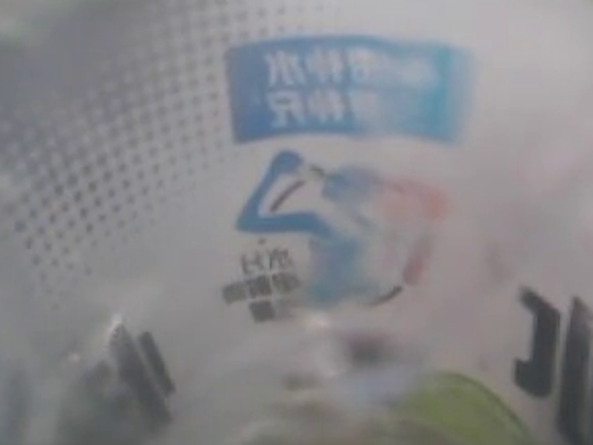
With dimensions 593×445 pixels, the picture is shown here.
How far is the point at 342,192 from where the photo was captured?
0.865ft

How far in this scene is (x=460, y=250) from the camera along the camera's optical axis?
9.90 inches

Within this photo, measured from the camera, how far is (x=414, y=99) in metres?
0.286

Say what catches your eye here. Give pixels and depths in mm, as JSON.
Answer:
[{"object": "bottle", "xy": [344, 101], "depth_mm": 285}]

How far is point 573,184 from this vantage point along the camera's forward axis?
0.266 metres

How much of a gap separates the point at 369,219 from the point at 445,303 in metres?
0.030

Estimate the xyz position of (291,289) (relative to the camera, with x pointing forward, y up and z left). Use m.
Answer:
(0.243, -0.016, 0.001)

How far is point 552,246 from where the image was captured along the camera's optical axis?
254mm

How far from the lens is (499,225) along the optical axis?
0.844ft

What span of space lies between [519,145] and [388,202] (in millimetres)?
43

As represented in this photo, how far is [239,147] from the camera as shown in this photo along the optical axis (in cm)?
27.4

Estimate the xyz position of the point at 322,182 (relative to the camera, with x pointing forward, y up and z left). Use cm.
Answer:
(26.6, 1.1, -0.7)

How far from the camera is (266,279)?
9.65 inches
